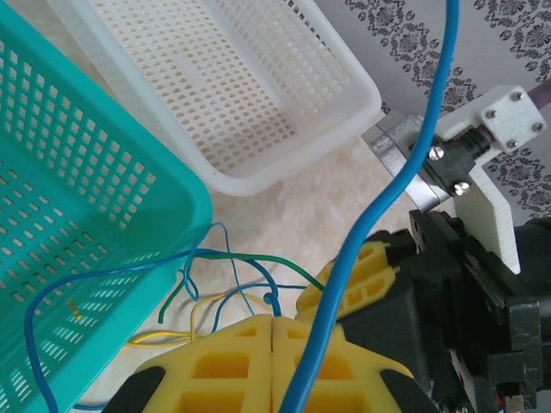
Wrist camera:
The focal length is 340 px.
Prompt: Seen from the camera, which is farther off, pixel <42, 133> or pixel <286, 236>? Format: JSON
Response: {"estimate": "pixel <286, 236>"}

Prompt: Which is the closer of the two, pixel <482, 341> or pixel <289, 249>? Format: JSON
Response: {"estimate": "pixel <482, 341>"}

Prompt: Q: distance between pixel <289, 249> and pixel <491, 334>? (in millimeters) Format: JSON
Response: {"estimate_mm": 251}

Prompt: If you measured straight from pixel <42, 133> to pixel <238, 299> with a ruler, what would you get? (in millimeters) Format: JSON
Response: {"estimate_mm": 213}

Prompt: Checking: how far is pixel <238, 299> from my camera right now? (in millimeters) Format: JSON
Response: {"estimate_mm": 324}

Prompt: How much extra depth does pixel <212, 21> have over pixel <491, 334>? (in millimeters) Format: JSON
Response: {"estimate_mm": 314}

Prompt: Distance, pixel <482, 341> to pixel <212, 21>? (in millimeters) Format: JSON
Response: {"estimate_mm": 465}

